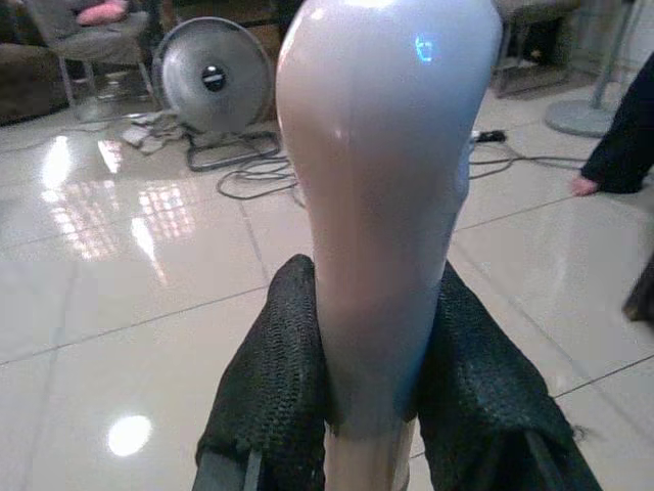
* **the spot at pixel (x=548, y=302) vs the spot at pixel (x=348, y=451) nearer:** the spot at pixel (x=348, y=451)
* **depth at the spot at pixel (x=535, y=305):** 36.1 inches
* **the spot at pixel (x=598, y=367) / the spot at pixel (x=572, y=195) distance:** 23.6 inches
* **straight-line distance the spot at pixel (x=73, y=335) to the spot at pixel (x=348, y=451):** 41.7 inches
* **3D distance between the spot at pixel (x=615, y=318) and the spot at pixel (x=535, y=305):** 6.1 inches
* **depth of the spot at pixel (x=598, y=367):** 31.4 inches
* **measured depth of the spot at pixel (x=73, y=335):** 37.2 inches
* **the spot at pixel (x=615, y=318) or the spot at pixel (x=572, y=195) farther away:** the spot at pixel (x=572, y=195)
